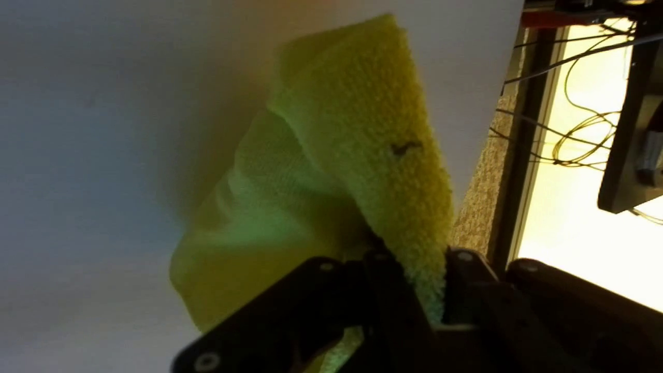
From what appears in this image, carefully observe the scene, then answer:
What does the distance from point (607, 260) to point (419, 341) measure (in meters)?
2.074

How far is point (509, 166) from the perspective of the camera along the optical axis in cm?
204.3

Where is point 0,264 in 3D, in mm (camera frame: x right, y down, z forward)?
(-171, 39, 195)

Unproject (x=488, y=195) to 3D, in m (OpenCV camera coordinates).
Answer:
(0.831, 0.036, 2.043)

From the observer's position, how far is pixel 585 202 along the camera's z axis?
1772mm

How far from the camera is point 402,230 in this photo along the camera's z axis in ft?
0.418

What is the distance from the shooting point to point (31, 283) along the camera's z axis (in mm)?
205

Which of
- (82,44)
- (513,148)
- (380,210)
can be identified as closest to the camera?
(380,210)

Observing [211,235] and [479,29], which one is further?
[479,29]

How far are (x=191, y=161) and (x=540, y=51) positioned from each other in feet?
6.746

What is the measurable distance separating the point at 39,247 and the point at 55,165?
0.046 metres

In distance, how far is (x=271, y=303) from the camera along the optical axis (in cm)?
10.2

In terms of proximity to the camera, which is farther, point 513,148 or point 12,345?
point 513,148

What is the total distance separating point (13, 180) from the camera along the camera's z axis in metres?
0.188

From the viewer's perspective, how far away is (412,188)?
0.127 meters

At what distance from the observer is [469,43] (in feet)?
1.062

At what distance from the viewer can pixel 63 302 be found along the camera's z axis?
21.6 centimetres

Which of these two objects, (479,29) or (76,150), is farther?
(479,29)

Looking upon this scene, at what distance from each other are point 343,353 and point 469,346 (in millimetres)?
57

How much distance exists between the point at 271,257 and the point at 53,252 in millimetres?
125

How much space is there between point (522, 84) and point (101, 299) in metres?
2.088

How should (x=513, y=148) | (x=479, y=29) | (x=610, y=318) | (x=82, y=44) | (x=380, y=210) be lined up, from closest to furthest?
(x=610, y=318)
(x=380, y=210)
(x=82, y=44)
(x=479, y=29)
(x=513, y=148)

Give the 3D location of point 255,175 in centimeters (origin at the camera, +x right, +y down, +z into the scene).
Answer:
(-3.4, -0.6, 16.3)
